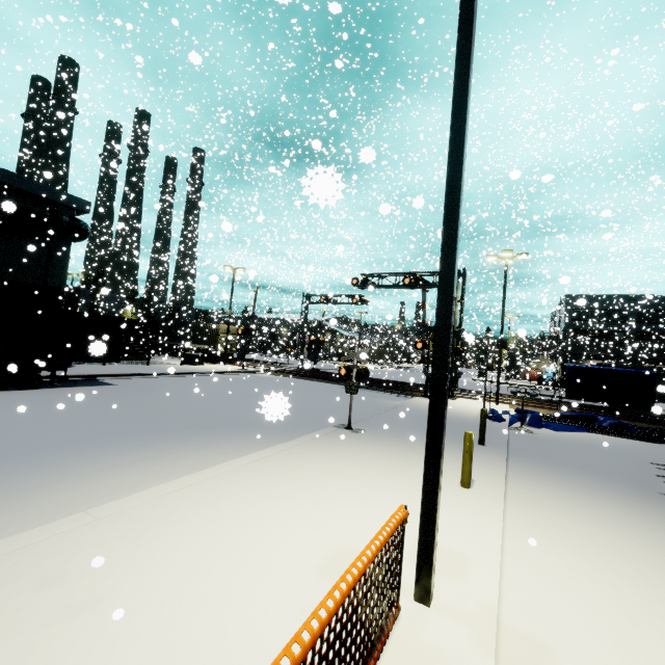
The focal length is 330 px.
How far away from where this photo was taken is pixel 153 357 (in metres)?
34.9

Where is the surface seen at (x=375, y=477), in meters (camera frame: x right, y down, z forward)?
(0.93, 3.14, 7.20)

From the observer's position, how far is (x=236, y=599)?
348 centimetres

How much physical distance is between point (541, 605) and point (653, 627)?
46.6 inches

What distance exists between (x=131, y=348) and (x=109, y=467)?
2823 centimetres

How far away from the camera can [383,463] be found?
8.14 m

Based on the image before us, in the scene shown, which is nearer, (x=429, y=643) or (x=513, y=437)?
(x=429, y=643)

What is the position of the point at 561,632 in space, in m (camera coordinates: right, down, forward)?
(2.50, 3.27, 3.63)

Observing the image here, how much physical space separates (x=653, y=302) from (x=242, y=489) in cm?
6638

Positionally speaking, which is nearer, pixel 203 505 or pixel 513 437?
pixel 203 505

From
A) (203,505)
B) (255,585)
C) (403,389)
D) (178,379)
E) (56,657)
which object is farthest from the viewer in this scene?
(403,389)

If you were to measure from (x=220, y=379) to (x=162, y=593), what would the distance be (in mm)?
21180

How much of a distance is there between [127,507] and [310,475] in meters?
3.31

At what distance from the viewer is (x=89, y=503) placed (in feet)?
18.4

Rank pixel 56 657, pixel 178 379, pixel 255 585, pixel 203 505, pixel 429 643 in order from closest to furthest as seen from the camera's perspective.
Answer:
pixel 56 657
pixel 429 643
pixel 255 585
pixel 203 505
pixel 178 379

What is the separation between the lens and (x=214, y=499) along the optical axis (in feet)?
18.4

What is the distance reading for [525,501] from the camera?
7051 millimetres

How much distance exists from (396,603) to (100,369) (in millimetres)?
23649

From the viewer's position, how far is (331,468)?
7.53 metres

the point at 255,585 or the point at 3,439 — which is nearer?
the point at 255,585

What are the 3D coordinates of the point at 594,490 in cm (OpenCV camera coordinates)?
(635, 383, 805)

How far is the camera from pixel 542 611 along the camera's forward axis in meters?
3.90

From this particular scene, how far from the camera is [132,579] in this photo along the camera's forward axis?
11.8 feet
